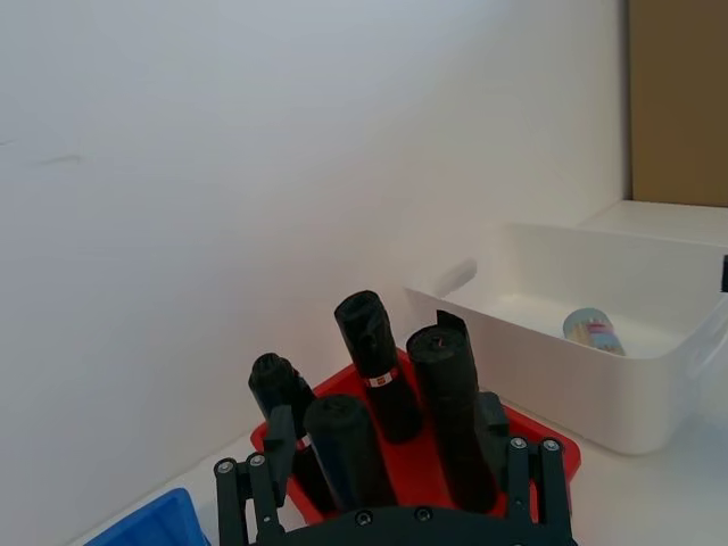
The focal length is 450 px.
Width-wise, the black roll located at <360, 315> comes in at 3.8 cm.
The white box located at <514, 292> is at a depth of 63.9 cm.
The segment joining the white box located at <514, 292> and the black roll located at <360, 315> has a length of 33.3 cm.
